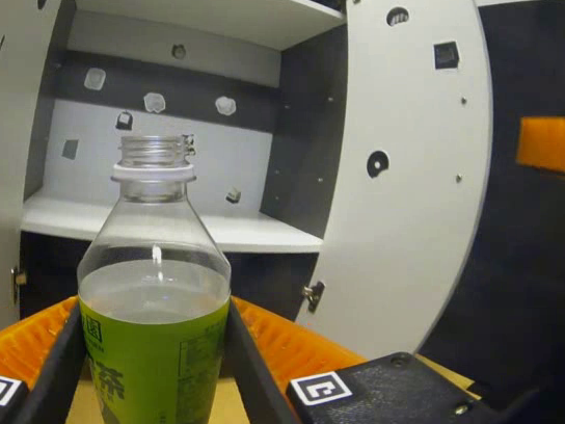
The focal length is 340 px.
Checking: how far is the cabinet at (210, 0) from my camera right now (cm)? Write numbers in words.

Forty-seven centimetres

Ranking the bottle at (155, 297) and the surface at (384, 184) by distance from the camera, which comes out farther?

The surface at (384, 184)

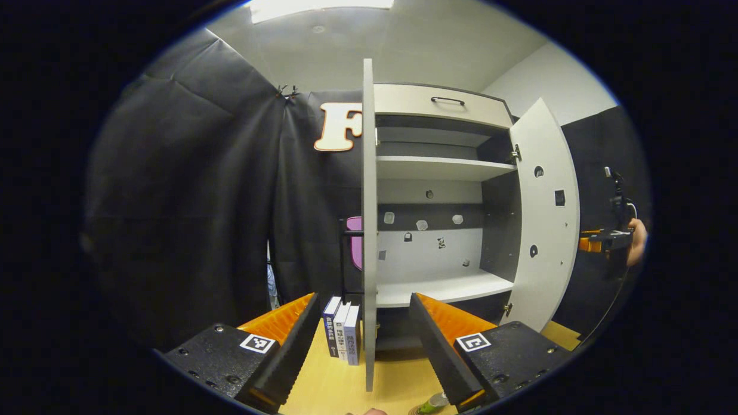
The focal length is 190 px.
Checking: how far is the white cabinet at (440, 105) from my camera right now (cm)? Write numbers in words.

Fifty centimetres

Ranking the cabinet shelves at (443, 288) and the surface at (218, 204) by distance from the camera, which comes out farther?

The cabinet shelves at (443, 288)

